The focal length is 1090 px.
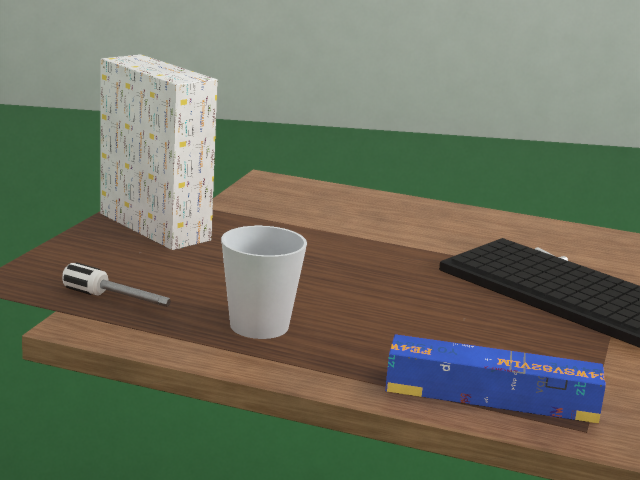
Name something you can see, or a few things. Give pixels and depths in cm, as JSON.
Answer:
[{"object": "box", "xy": [496, 378], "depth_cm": 99.1}, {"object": "cup", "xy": [262, 278], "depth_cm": 106.8}]

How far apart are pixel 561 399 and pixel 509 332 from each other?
0.586 feet

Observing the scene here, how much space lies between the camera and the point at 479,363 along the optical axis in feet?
3.268

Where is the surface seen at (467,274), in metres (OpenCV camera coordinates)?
(0.173, 0.040, 1.279)

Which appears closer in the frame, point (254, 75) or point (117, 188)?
point (117, 188)

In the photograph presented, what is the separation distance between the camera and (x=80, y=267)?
3.832ft

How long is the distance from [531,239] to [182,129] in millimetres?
487

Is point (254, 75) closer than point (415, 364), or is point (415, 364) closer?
point (415, 364)

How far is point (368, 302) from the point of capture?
3.956 ft

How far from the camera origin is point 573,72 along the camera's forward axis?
453.1 centimetres

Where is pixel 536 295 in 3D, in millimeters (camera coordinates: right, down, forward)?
(242, 62, 1222)

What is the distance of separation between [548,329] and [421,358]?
0.232m

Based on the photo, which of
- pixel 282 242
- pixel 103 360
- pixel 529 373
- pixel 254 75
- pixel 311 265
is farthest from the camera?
pixel 254 75

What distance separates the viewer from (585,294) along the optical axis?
4.036ft

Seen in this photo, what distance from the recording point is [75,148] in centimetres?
405.5

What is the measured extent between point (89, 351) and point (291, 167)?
2.991 m

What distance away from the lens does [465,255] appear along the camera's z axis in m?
1.315

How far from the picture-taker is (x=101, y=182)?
54.82 inches
